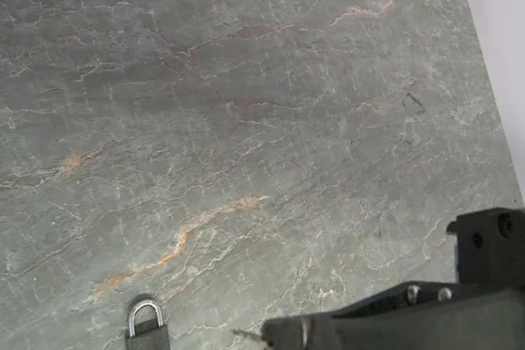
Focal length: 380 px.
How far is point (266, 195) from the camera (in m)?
0.411
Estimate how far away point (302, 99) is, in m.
0.472
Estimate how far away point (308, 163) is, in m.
0.451
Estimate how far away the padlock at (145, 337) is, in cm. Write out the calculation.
True size ≈ 3.2 cm
Opposite edges: (127, 340), (168, 335)
Size in the image = √((168 − 127)² + (340 − 335)²) = 41 px
Depth = focal length × true size / size in the image = 380 × 3.2 / 41 = 29.7 cm
